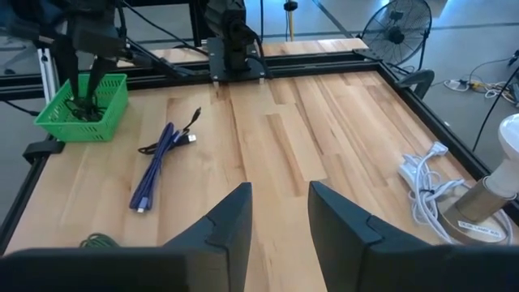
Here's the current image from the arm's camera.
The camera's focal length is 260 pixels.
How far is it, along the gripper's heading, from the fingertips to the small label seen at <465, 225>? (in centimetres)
21.1 centimetres.

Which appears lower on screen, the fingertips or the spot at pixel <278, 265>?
The spot at pixel <278, 265>.

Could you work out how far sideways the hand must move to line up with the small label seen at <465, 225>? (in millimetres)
285 millimetres to the right.

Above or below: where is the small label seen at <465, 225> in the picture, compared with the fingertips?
Below.

